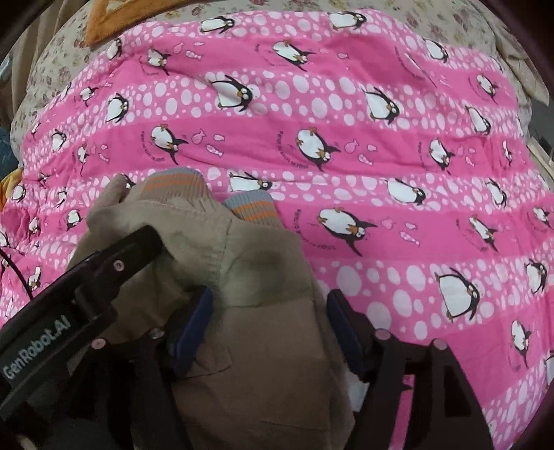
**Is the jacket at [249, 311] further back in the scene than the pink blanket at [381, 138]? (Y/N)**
N

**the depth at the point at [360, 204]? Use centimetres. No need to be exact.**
I'd estimate 20 cm.

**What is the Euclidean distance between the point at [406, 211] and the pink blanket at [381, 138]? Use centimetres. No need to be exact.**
About 10 cm, straight-line.

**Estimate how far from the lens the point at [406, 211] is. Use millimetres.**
That's 192 mm.

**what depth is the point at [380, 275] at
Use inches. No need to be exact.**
Close to 6 in.

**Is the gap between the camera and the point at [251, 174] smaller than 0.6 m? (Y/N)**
Y

